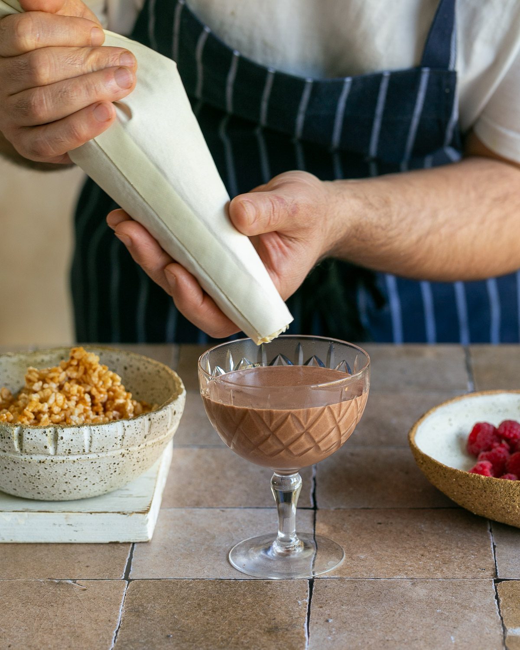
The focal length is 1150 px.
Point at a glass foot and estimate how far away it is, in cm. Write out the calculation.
Pixel: (288, 559)
Edge pixels: (229, 559), (344, 555)
Size in pixels = √((344 − 229)² + (559 − 555)²) = 115 px
Actual size ≈ 6.5 cm
Distance from the camera = focal length × actual size / size in pixels = 1150 × 6.5 / 115 = 65.0 cm
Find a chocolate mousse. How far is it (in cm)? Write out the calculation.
Pixel: (285, 413)
Edge pixels: (207, 414), (363, 409)
Size in pixels = √((363 − 207)² + (414 − 409)²) = 156 px
Actual size ≈ 8.5 cm
Distance from the camera = focal length × actual size / size in pixels = 1150 × 8.5 / 156 = 62.7 cm
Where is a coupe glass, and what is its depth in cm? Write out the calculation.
Pixel: (286, 433)
Edge pixels: (284, 337), (286, 577)
Size in pixels = √((286 − 284)² + (577 − 337)²) = 240 px
Actual size ≈ 13.3 cm
Distance from the camera = focal length × actual size / size in pixels = 1150 × 13.3 / 240 = 63.7 cm
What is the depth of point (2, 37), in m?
0.637
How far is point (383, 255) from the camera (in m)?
0.904
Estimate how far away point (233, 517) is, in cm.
69.5
